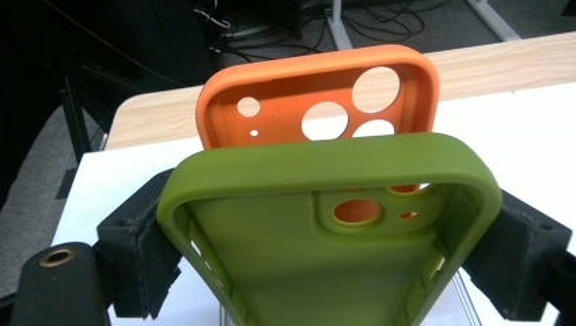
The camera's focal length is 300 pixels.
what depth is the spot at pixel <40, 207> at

about 100.8 centimetres

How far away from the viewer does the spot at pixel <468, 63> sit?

about 32.7 centimetres

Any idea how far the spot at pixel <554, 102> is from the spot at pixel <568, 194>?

about 9.7 centimetres

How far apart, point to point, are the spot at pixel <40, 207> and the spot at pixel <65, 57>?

about 52.1 centimetres

